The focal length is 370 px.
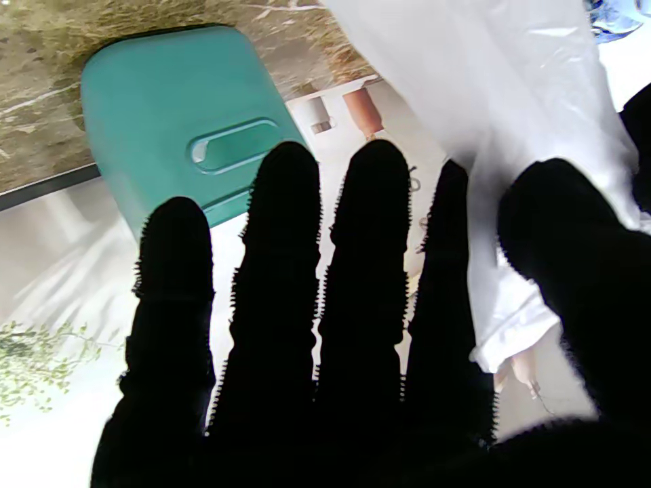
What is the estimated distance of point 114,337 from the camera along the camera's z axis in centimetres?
58.2

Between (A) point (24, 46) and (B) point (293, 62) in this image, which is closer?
(A) point (24, 46)

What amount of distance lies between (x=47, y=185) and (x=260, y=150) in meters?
0.389

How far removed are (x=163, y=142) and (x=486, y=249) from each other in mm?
259

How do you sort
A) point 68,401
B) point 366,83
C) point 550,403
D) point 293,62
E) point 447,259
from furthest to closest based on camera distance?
point 550,403 > point 366,83 > point 68,401 > point 293,62 > point 447,259

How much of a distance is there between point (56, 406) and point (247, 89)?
0.527m

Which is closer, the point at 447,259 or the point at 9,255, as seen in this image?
the point at 447,259

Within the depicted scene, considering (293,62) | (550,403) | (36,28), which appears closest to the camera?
(36,28)

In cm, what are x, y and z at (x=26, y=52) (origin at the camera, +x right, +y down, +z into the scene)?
(-20.3, -13.0, 25.9)

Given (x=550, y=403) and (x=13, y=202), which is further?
(x=550, y=403)

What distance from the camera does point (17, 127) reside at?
13.52 inches

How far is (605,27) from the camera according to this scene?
97.4 cm

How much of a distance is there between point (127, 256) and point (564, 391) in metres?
1.126

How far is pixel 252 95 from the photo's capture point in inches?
12.61

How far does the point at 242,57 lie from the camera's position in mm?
329

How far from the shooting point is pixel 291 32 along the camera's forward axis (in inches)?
15.72

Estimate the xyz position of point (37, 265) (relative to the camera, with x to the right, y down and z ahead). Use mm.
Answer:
(-400, 30, 537)

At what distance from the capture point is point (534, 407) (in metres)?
0.929

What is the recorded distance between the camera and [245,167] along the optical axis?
29.8 centimetres

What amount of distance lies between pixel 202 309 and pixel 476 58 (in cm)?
9.8

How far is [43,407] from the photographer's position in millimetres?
535

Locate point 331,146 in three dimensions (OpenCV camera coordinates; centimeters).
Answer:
(1.3, -20.5, 77.4)

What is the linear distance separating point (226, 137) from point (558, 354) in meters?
1.094
